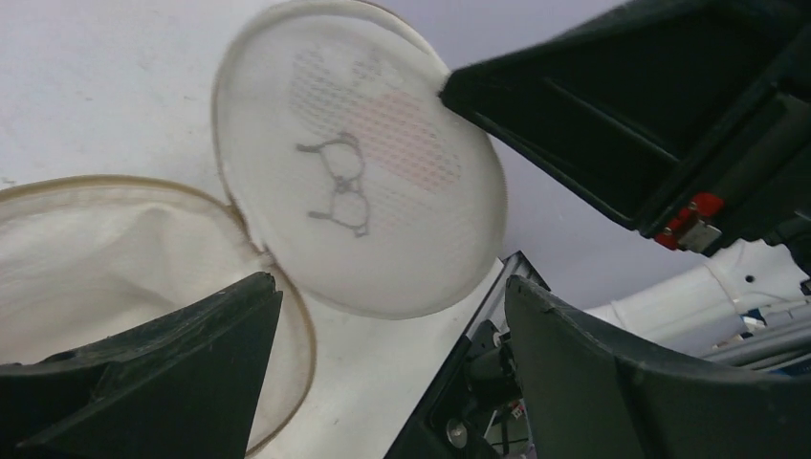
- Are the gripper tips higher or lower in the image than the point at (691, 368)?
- Higher
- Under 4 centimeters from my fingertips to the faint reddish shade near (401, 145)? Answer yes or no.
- No
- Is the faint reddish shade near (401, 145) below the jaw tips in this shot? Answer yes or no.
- No
